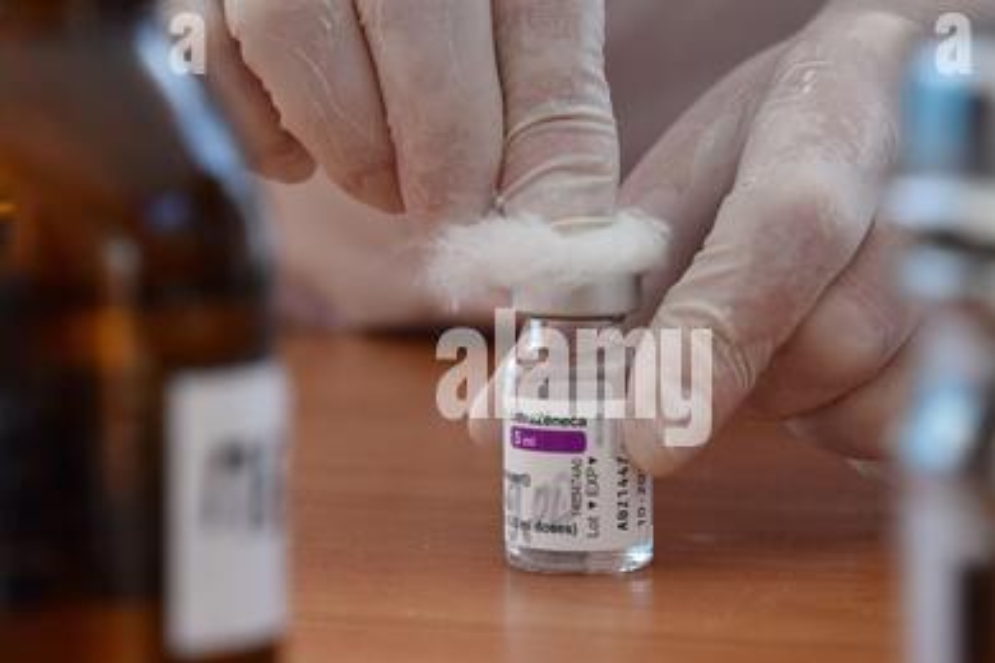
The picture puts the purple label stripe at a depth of 51.3 centimeters.
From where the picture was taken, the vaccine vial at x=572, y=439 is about 51.3 centimeters away.
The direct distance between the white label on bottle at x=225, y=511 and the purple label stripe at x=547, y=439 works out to 15.3 centimeters.
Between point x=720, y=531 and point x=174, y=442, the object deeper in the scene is point x=720, y=531.
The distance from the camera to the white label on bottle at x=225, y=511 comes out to 36.5 centimeters.
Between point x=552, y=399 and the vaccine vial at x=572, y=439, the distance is 0.7 centimeters.
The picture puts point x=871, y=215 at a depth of 57.3 centimeters.
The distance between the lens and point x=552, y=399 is 51.3 centimeters.
